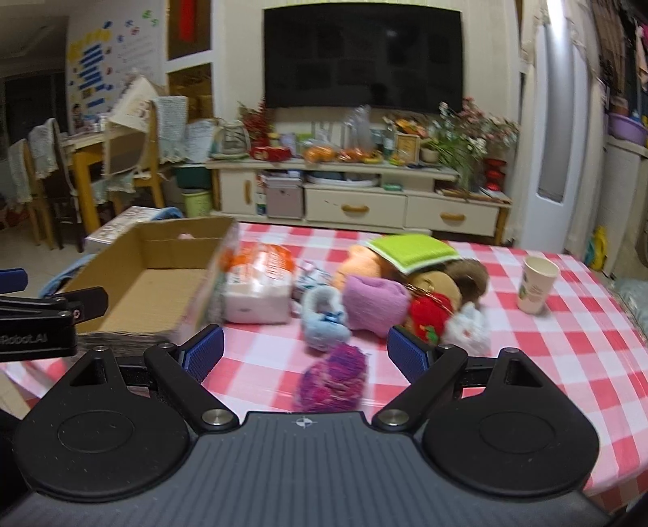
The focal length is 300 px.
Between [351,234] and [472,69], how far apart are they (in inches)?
58.80

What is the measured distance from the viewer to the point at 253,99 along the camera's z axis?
174.9 centimetres

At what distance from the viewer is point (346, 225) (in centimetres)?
159.9

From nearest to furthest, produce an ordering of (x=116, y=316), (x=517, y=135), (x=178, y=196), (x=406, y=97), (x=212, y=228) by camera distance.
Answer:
(x=116, y=316) < (x=212, y=228) < (x=517, y=135) < (x=406, y=97) < (x=178, y=196)

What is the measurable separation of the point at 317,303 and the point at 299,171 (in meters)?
1.28

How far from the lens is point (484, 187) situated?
58.01 inches

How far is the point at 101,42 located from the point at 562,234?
3741 mm

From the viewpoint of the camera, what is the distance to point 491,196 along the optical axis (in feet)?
4.46

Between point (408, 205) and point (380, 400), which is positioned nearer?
point (380, 400)

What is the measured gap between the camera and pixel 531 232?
1256mm

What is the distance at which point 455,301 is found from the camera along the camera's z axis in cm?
34.5

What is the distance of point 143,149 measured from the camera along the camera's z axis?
1.62 metres

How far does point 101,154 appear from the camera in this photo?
1522 mm

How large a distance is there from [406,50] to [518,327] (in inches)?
63.48

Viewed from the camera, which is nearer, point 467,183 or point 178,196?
point 467,183

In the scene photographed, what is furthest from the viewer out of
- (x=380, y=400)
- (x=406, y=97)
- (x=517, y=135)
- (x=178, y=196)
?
(x=178, y=196)

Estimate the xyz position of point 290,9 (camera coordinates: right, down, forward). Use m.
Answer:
(-0.070, -1.497, 1.378)

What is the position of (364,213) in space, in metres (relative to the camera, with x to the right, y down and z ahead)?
(0.315, -0.238, 1.548)

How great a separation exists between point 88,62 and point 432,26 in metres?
2.93

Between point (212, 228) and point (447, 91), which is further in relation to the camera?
point (447, 91)

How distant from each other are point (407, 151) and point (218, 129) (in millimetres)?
1157

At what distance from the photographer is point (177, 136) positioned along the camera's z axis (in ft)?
5.48

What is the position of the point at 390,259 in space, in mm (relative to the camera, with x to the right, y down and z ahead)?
(113, -1, 386)
